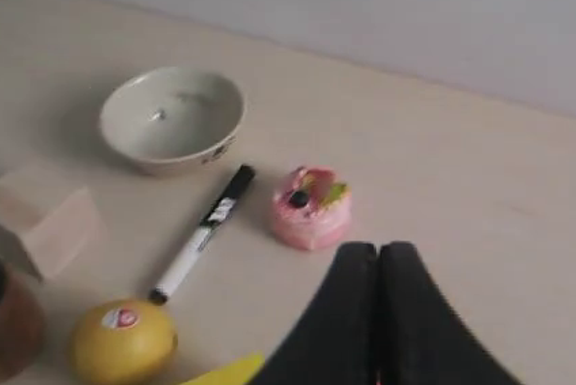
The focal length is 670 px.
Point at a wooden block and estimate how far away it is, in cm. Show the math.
Pixel: (52, 214)
Endpoints: (8, 173), (80, 249)
Span in the image = sqrt((80 - 8)^2 + (249 - 173)^2) = 105 px
True span ≈ 8.2 cm
Depth = focal length * true span / span in the image = 670 * 8.2 / 105 = 52.3 cm
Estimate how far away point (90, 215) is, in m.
0.551
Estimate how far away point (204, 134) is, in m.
0.649
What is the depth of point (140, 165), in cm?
58.6
